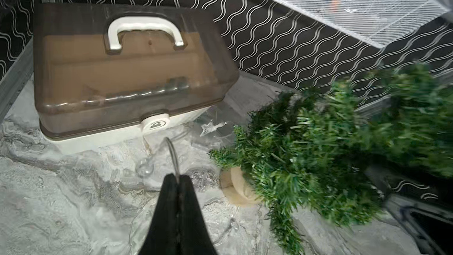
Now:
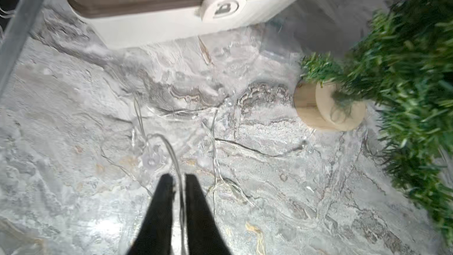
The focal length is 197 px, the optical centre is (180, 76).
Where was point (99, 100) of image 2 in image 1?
[48, 207]
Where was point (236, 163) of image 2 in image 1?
hidden
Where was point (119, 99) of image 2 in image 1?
[69, 202]
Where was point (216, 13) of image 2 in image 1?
[151, 127]
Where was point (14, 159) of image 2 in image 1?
out of view
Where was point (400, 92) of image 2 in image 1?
[260, 176]
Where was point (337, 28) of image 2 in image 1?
[244, 120]
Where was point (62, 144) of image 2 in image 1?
out of view
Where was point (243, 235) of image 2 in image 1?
out of view
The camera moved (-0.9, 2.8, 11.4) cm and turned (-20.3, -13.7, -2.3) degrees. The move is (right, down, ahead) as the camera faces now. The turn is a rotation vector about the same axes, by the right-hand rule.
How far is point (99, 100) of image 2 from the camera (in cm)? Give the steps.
Same point in image 1: (48, 207)
Lens distortion: small, but non-square pixels can throw off triangulation
Estimated depth ≈ 32.6 cm
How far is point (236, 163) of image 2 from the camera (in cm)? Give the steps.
Same point in image 1: hidden, so can't triangulate
Estimated depth ≈ 33.4 cm
